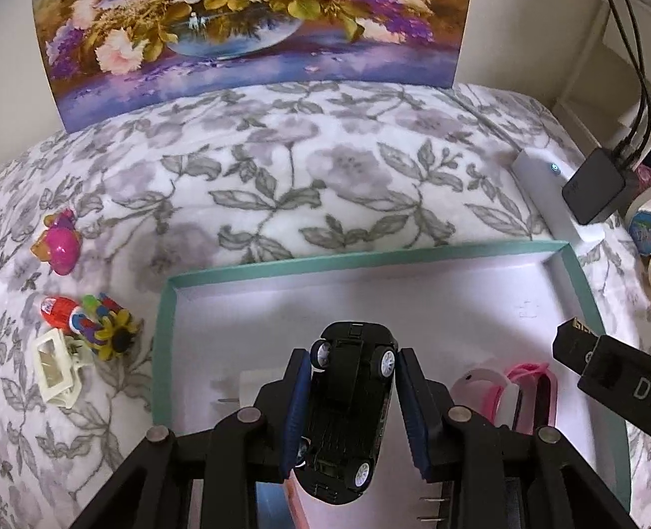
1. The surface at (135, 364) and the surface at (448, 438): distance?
About 19.6 cm.
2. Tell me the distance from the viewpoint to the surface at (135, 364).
About 17.2 cm.
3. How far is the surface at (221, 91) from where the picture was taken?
About 33.2 cm.
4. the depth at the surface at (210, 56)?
About 29.5 cm.
